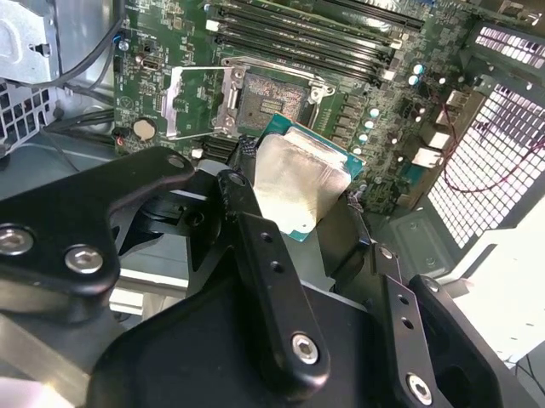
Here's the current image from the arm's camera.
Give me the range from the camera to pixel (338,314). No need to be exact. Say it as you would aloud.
eight centimetres
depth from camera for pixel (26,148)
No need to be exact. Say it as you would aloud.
thirty-two centimetres
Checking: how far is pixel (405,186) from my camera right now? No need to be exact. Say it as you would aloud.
thirty-six centimetres
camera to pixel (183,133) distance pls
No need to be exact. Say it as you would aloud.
thirty-three centimetres
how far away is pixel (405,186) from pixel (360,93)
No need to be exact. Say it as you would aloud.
eleven centimetres
